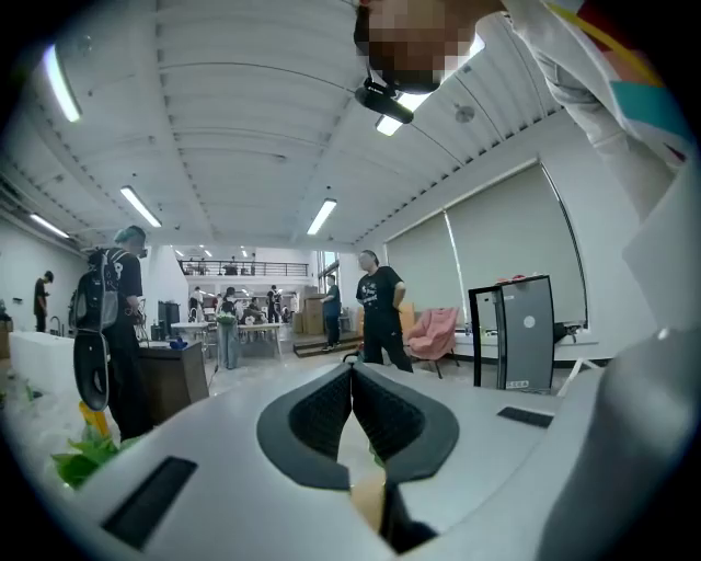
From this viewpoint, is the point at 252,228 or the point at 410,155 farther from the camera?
the point at 252,228

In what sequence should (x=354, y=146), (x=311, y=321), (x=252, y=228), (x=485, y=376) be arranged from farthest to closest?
1. (x=311, y=321)
2. (x=252, y=228)
3. (x=354, y=146)
4. (x=485, y=376)

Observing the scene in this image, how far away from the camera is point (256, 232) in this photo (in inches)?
141.16

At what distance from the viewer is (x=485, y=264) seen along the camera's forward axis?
2.127 metres

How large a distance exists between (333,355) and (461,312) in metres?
2.644

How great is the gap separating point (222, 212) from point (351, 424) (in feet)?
12.420

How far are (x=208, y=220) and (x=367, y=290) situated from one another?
3434 millimetres

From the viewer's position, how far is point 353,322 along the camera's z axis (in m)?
4.900

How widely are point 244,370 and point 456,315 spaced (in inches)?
138.91

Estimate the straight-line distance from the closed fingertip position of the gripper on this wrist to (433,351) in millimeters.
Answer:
2290

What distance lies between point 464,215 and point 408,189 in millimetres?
1074

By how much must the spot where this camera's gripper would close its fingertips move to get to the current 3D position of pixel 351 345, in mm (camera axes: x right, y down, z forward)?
(56, 1456, 3704)

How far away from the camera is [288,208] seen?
2.881m

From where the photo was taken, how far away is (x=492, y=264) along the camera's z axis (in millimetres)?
2039

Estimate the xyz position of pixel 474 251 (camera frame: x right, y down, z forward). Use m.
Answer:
(2.031, -0.503, 2.266)

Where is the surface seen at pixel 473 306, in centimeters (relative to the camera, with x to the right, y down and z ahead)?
(102.4, 19.3, 116.1)

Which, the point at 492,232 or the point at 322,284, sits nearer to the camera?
the point at 492,232

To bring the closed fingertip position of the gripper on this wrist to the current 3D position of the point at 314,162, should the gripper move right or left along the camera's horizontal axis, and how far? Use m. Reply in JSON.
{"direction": "left", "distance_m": 0.455}

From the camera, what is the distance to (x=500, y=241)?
190.4 cm

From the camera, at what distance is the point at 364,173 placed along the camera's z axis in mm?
2199

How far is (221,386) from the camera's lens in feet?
5.642

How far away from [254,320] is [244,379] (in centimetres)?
154.8

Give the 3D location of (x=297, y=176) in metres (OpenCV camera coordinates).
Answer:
(-0.747, -1.553, 2.135)

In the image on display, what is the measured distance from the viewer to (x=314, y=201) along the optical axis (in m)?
2.685

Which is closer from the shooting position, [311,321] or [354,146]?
[354,146]

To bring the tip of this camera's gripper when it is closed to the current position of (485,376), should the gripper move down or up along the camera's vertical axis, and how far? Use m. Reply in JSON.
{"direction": "down", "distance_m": 0.875}

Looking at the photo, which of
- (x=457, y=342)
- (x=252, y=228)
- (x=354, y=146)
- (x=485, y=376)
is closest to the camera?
(x=485, y=376)
